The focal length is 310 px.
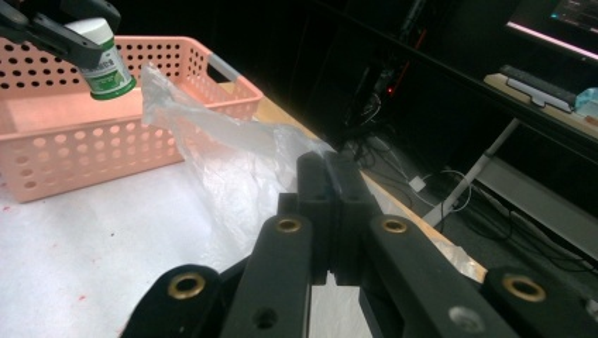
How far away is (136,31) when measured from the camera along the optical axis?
96.6 cm

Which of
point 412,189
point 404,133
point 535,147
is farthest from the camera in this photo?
point 404,133

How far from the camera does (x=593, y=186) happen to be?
4.056ft

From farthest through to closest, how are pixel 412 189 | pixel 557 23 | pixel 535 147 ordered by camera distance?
1. pixel 412 189
2. pixel 535 147
3. pixel 557 23

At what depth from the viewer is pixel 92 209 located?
305 millimetres

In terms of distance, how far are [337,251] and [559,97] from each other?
4.265 ft

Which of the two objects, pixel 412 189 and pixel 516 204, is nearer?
pixel 516 204

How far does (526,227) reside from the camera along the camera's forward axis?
1.684m

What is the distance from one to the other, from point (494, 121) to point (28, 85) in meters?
1.604

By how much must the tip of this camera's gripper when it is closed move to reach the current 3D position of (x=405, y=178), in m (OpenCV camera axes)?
(0.618, 0.041, 1.672)

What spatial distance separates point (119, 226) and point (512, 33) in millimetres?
1557

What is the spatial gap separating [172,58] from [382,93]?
1640mm

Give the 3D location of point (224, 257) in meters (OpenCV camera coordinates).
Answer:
(-0.073, 0.088, 0.306)

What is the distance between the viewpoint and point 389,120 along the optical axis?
2019 mm

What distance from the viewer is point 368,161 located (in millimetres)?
1802

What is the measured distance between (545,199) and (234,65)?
4.858 ft

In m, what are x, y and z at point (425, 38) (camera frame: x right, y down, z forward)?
(0.752, -0.775, 1.797)

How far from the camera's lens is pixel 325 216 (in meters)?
0.082

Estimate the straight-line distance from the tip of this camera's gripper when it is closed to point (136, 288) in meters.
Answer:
0.228

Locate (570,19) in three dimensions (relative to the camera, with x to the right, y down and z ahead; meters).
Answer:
(1.001, -0.554, 1.120)

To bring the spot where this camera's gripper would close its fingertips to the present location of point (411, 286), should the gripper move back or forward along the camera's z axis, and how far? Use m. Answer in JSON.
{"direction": "back", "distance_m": 0.058}

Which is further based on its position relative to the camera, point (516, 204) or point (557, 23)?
point (516, 204)

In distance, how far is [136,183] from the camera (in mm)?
345

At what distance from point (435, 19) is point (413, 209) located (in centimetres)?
108.8

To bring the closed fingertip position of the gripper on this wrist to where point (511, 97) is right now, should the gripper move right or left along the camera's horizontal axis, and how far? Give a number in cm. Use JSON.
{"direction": "right", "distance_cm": 60.2}

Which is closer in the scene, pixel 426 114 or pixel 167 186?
pixel 167 186

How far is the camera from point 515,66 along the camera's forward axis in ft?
4.588
